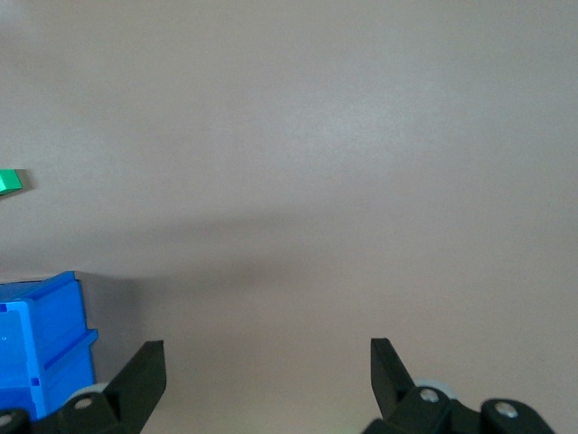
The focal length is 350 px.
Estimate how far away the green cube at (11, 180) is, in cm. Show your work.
Actual span ≈ 4.0 cm
Endpoints: (11, 169), (11, 192)
Span in pixels = 192 - 169 = 23 px
Distance = focal length * actual span / span in pixels = 350 * 4.0 / 23 = 60.9 cm
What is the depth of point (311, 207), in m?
0.61
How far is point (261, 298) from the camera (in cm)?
63.7
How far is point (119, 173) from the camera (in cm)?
61.1
